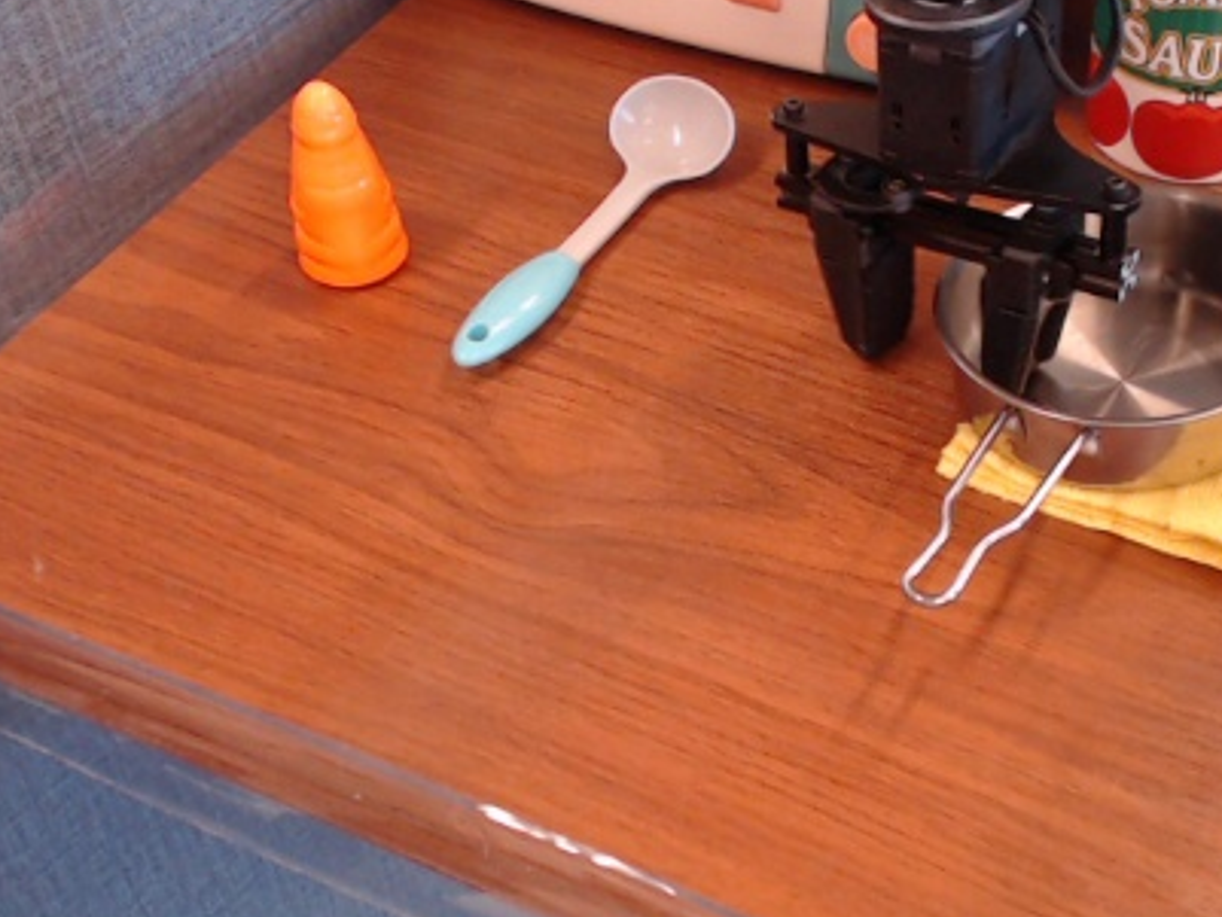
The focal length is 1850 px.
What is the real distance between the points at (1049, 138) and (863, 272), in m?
0.061
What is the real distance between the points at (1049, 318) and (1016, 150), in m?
0.051
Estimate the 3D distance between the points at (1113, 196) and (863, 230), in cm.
7.0
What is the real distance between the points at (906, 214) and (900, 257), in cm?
3.1
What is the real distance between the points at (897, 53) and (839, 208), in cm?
5.0
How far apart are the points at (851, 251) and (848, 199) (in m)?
0.014
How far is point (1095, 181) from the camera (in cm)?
45.1
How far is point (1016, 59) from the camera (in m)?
0.450
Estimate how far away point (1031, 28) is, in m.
0.451
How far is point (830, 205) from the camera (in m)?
0.480
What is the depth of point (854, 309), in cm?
49.9
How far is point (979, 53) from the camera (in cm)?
43.2
